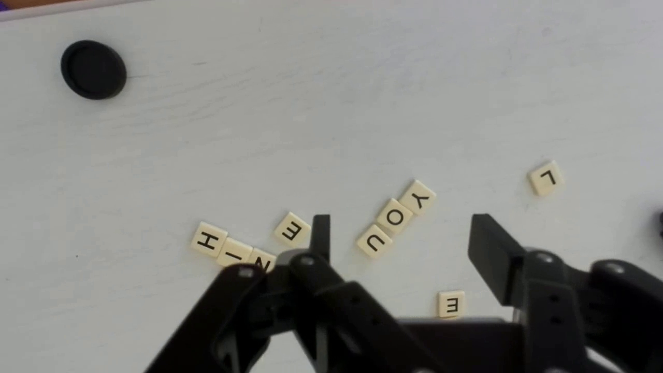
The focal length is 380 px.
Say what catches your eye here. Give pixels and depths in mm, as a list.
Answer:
- black disc (94,70): 212 mm
- cream lettered tiles (394,216): 252 mm
- white table (332,129): 236 mm

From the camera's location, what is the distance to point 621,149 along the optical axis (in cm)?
25.9

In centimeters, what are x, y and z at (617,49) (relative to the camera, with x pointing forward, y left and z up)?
(24.3, -18.0, 8.9)

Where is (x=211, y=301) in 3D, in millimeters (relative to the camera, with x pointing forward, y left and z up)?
(101, 33, -30)

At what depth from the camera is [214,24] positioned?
8.53 inches

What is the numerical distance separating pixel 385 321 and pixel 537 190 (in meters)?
0.214

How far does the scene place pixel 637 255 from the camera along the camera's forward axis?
28.2 centimetres

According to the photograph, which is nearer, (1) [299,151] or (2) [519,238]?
(1) [299,151]

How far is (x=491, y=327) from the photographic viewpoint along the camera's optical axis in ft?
0.311

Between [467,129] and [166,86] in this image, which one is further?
[467,129]

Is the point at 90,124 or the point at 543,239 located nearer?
the point at 90,124

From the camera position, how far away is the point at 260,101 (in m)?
0.229

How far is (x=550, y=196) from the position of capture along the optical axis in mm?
262

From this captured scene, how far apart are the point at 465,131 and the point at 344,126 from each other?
7.9 cm

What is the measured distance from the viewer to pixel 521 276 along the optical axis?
4.51 inches

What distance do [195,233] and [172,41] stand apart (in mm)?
116

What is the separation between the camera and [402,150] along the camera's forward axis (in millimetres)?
244

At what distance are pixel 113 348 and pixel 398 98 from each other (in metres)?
0.251
